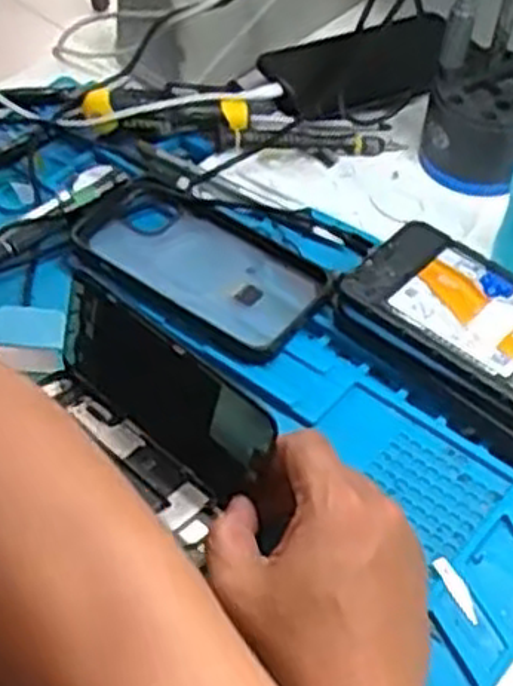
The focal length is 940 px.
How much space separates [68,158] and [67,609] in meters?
0.453

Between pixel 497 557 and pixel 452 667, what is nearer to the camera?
pixel 452 667

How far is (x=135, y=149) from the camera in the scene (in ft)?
2.136

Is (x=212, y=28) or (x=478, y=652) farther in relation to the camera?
(x=212, y=28)

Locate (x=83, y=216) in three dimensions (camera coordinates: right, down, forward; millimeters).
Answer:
(-106, -76, 600)

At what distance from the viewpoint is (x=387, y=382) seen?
0.530 metres

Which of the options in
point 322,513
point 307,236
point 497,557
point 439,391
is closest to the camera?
point 322,513

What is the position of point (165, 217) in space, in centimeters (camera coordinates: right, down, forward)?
(-5.7, -7.6, 60.8)

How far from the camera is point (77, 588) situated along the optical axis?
0.247 metres

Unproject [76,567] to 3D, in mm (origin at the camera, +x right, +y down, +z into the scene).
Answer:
(-49, 61, 251)

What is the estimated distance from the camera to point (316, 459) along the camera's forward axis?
40.4cm

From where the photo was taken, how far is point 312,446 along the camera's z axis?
1.348ft

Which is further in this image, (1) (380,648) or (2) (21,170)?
(2) (21,170)

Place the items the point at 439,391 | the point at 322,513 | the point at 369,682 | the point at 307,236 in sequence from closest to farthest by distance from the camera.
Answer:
the point at 369,682
the point at 322,513
the point at 439,391
the point at 307,236

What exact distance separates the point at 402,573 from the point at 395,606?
0.017 m

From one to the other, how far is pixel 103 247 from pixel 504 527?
292 millimetres

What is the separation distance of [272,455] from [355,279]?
141 millimetres

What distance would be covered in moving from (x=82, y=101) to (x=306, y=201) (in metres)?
0.162

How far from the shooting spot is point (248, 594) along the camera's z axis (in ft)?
1.275

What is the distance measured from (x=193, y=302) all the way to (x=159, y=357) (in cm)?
10.1

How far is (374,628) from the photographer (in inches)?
14.02

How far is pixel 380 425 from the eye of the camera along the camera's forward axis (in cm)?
50.8

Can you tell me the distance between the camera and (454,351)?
0.499 metres
